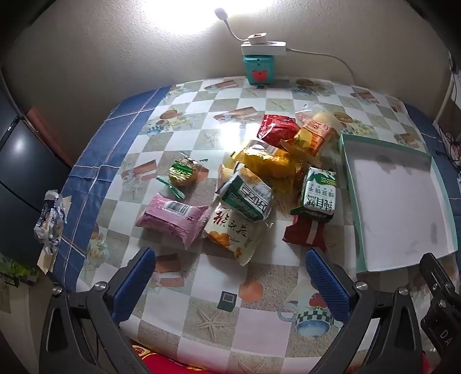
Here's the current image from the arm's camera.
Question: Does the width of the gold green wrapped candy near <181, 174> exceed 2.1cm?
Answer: Yes

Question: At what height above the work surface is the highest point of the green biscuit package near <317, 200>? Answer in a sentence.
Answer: The top of the green biscuit package near <317, 200> is 5.1cm above the work surface.

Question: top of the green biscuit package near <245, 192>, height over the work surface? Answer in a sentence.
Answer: Measured up from the work surface, the highest point of the green biscuit package near <245, 192> is at 6.1cm.

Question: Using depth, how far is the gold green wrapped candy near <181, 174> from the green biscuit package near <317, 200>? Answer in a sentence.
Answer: The straight-line distance between the gold green wrapped candy near <181, 174> and the green biscuit package near <317, 200> is 20.7cm.

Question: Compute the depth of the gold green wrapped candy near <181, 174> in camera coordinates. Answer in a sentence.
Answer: The distance from the camera to the gold green wrapped candy near <181, 174> is 28.0cm.

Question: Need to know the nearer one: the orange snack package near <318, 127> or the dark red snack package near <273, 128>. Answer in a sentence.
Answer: In the comparison between the orange snack package near <318, 127> and the dark red snack package near <273, 128>, the closer to the camera is the orange snack package.

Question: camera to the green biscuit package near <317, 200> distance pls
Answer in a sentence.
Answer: The green biscuit package near <317, 200> is at a depth of 18.9cm.

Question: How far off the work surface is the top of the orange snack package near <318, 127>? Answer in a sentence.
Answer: The top of the orange snack package near <318, 127> is 6.2cm above the work surface.

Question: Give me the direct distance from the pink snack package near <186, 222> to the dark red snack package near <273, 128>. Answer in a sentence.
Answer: As the crow flies, the pink snack package near <186, 222> to the dark red snack package near <273, 128> is 19.8cm.

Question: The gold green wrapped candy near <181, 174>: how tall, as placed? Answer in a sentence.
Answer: The gold green wrapped candy near <181, 174> stands 2.3cm high.

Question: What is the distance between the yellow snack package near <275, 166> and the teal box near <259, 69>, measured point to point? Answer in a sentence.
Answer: The direct distance between the yellow snack package near <275, 166> and the teal box near <259, 69> works out to 32.3cm.

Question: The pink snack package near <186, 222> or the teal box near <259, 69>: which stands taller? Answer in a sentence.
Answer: Of the pink snack package near <186, 222> and the teal box near <259, 69>, the teal box is taller.

